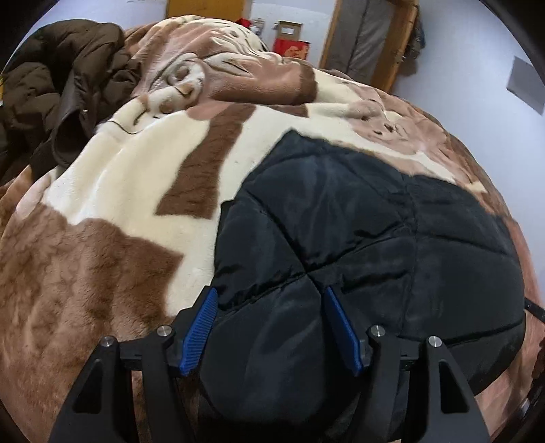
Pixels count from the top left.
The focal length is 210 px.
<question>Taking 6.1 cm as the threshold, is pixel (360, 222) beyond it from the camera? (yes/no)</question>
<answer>yes</answer>
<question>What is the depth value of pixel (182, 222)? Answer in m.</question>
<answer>I'd estimate 0.202 m.</answer>
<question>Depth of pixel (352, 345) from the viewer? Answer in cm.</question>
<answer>Looks like 6.8 cm.</answer>
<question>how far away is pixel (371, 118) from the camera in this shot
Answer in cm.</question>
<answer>It's 49.8 cm away.</answer>
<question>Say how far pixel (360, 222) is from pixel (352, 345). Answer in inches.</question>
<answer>I get 3.6 in.</answer>
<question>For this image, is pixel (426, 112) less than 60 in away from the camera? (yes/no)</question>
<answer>yes</answer>
